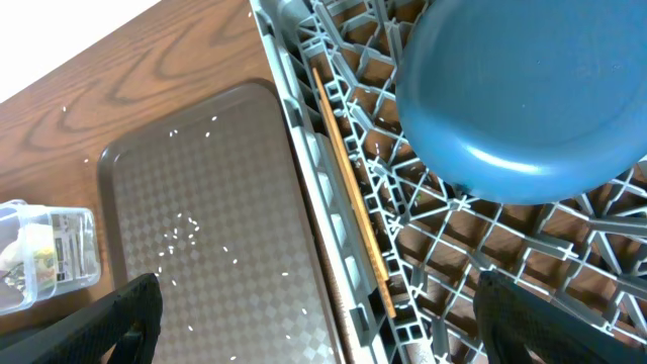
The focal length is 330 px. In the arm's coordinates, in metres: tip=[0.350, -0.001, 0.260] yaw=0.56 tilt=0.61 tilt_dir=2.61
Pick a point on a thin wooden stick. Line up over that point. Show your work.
Thin wooden stick: pixel (369, 239)
Where the gripper would land: (400, 239)
Gap right in the picture ~ -0.029 m
Gap up in the picture ~ 0.001 m
Picture right, in the arm's axes = (cos(yaw), sin(yaw)) = (cos(0.56), sin(0.56)) = (0.847, 0.531)
Picture up, in the arm's axes = (-sin(yaw), cos(yaw)) = (-0.531, 0.847)
Move = gap right * picture right + gap up * picture up = -0.029 * (0.847, 0.531) + 0.001 * (-0.531, 0.847) = (-0.025, -0.015) m
Goal = tip + move = (0.350, -0.001) + (-0.025, -0.015) = (0.325, -0.016) m
Distance to move = sqrt((-0.025)**2 + (-0.015)**2) = 0.029 m
Already lined up (within 0.02 m)? 0.029 >= 0.02, so no
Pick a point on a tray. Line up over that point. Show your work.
Tray: pixel (207, 225)
Where the gripper would land: (400, 239)
Gap right in the picture ~ -0.241 m
Gap up in the picture ~ 0.012 m
Picture right, in the arm's axes = (cos(yaw), sin(yaw)) = (cos(0.56), sin(0.56)) = (0.847, 0.531)
Picture up, in the arm's axes = (-sin(yaw), cos(yaw)) = (-0.531, 0.847)
Move = gap right * picture right + gap up * picture up = -0.241 * (0.847, 0.531) + 0.012 * (-0.531, 0.847) = (-0.210, -0.118) m
Goal = tip + move = (0.350, -0.001) + (-0.210, -0.118) = (0.140, -0.119) m
Distance to move = sqrt((-0.210)**2 + (-0.118)**2) = 0.241 m
Already lined up (within 0.02 m)? 0.241 >= 0.02, so no
